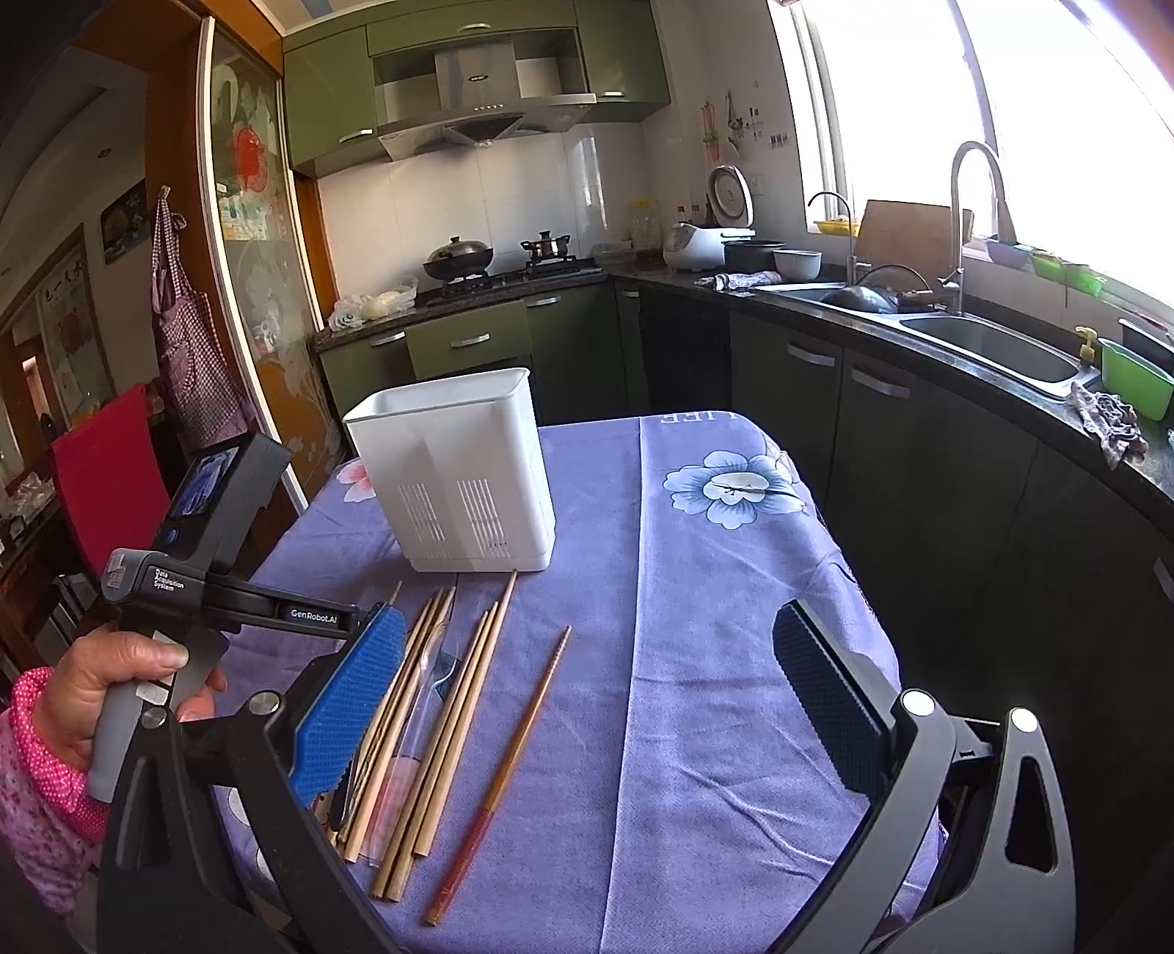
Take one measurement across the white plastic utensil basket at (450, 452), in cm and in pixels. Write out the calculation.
True span: about 16.3 cm
Opposite edges: (434, 381), (467, 571)
Apparent span = sqrt((467 - 434)^2 + (571 - 381)^2) = 193 px
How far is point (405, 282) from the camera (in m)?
1.894
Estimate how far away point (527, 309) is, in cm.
172.4
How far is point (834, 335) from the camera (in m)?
0.683
